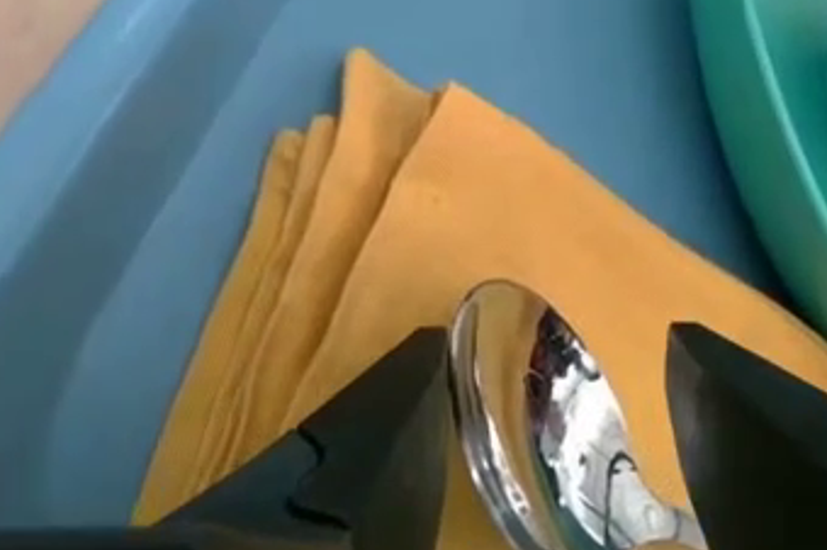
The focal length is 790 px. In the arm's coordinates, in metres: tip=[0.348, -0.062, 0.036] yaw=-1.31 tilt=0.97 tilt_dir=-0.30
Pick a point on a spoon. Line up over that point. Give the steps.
Spoon: pixel (550, 436)
Going straight down, the gripper lands at: (515, 360)
Offset right in the picture ≈ 0.007 m
Offset up in the picture ≈ -0.010 m
Picture right, in the arm's axes = (cos(yaw), sin(yaw)) = (cos(-1.31), sin(-1.31)) = (0.258, -0.966)
Picture up, in the arm's axes = (-sin(yaw), cos(yaw)) = (0.966, 0.258)
Move = offset right × picture right + offset up × picture up = 0.007 × (0.258, -0.966) + (-0.010) × (0.966, 0.258) = (-0.008, -0.009) m
Target = tip + move = (0.348, -0.062) + (-0.008, -0.009) = (0.340, -0.071) m
Distance to move = √((-0.008)² + (-0.009)²) = 0.012 m
Lined up before moving (within 0.02 m)? 0.012 < 0.02, so yes
